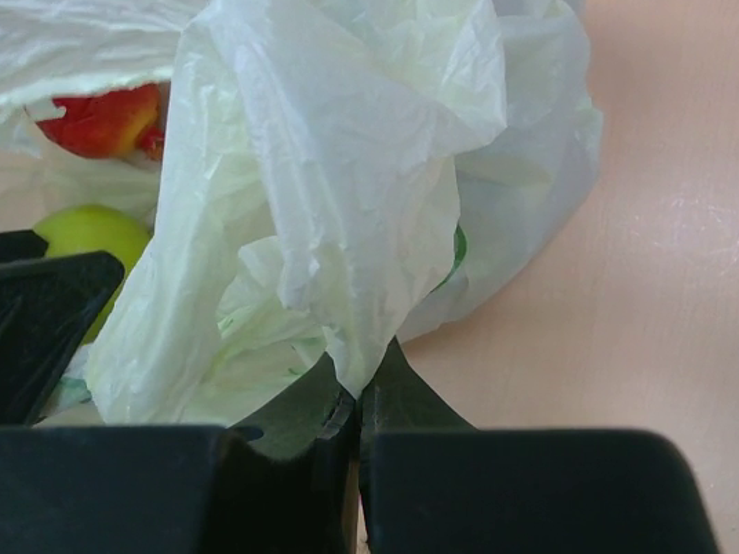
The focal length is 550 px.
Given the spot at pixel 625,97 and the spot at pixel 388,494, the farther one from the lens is the spot at pixel 625,97.
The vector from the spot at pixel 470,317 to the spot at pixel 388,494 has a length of 8.8 inches.
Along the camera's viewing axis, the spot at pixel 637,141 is 9.0 inches out.
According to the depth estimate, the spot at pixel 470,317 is 9.9 inches from the camera.
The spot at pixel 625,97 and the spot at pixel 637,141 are 0.8 inches apart.
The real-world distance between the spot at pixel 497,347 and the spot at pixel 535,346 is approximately 0.7 inches.
